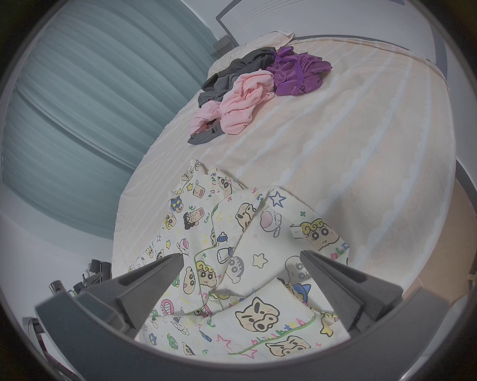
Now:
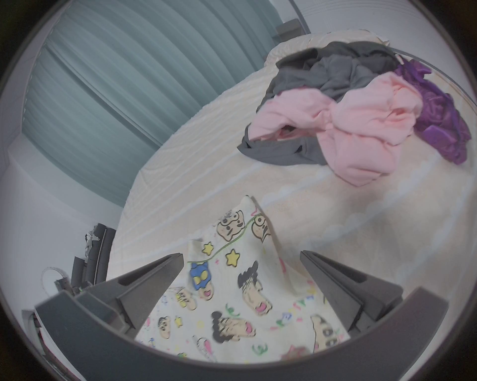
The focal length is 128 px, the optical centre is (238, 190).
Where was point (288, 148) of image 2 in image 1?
[209, 132]
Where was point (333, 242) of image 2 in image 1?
[226, 157]
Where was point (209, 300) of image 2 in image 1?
[181, 211]
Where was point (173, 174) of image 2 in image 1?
[152, 177]
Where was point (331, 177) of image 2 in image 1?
[227, 135]
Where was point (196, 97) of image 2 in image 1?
[156, 119]
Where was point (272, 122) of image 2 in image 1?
[196, 122]
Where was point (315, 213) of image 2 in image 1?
[220, 151]
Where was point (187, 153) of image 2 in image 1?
[159, 160]
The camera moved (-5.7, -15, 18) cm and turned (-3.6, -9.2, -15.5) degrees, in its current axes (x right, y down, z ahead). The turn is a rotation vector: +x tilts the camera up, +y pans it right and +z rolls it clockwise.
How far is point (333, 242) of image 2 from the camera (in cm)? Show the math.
Match in image 1: (226, 157)
Lens distortion: too large to triangulate
Depth ~ 11.3 cm
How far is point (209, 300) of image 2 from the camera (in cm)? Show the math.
Match in image 1: (181, 211)
Lens distortion: too large to triangulate
Depth ~ 14.0 cm
